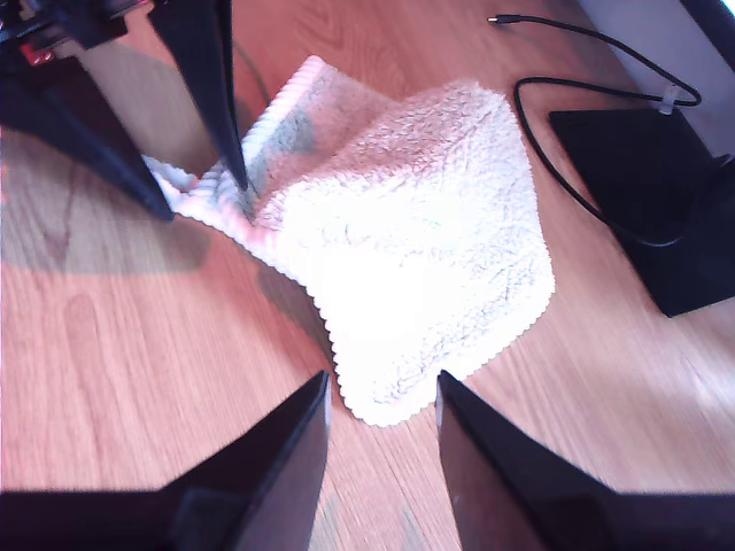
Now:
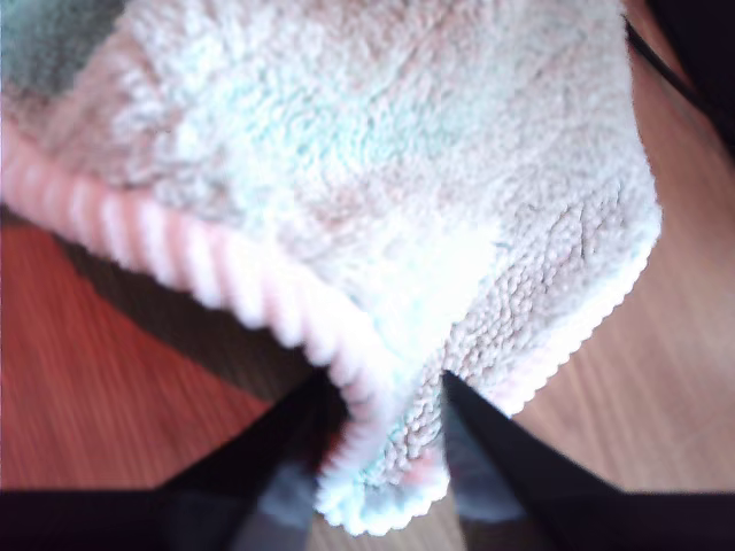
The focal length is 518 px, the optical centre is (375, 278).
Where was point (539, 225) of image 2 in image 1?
[484, 278]
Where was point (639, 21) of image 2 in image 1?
[558, 160]
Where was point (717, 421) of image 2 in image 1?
[605, 403]
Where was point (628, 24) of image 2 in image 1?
[549, 163]
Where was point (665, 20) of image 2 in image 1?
[574, 159]
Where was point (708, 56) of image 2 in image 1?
[603, 181]
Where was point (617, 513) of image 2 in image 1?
on the gripper
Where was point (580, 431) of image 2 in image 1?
[517, 400]
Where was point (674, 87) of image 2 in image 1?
[579, 202]
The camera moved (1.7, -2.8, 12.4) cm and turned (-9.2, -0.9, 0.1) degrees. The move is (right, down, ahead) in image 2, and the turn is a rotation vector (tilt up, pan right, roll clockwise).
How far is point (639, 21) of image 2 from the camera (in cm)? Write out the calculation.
In image 1: (558, 160)
Lens distortion: small
With the camera's turn undone = (558, 160) rotated by (9.2, 0.9, -0.1) degrees = (577, 67)
Parallax in x = 577 - 639 = -62 px
Pixels from centre = 577 - 375 = 202 px
Depth = (focal length · move right - pixels from centre · move ahead) / parallax = (518 · 1.7 - 202 · 12.4) / (-62) = (880.6 - 2504.8) / (-62) = -1624.2 / (-62) = 26.2 cm
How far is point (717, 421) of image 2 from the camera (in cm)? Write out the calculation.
In image 1: (605, 403)
Lens distortion: small
With the camera's turn undone = (605, 403) rotated by (9.2, 0.9, -0.1) degrees = (609, 318)
Parallax in x = 609 - 717 = -108 px
Pixels from centre = 609 - 375 = 234 px
Depth = (focal length · move right - pixels from centre · move ahead) / parallax = (518 · 1.7 - 234 · 12.4) / (-108) = (880.6 - 2901.6) / (-108) = -2021 / (-108) = 18.7 cm
